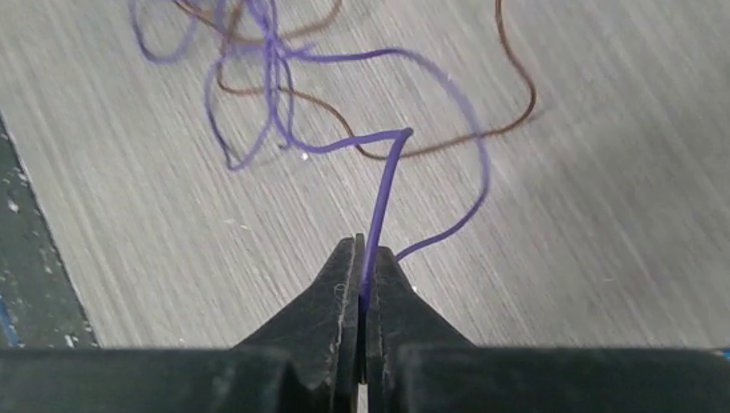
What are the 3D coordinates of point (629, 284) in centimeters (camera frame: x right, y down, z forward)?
(10.6, 3.1, 22.9)

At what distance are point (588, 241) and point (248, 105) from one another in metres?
0.172

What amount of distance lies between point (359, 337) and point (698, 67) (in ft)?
0.621

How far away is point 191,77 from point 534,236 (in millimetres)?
190

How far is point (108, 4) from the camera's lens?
0.317 meters

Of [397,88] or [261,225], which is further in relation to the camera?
[261,225]

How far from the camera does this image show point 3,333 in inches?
14.31

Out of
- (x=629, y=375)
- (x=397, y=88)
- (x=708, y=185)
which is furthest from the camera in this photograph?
(x=397, y=88)

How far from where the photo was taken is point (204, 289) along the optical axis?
1.010ft

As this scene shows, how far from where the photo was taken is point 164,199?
31.3 cm

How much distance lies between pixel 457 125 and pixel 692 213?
99 millimetres

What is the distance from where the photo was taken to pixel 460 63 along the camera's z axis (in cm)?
24.7

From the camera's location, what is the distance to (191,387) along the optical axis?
0.034 meters

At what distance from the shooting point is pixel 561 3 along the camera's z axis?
22.9 cm

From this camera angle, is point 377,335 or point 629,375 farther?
point 377,335

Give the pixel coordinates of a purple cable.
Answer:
[380,208]

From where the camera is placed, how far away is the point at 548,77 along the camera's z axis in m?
0.234

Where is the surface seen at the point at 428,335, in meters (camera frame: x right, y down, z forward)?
(0.009, 0.019, 0.086)
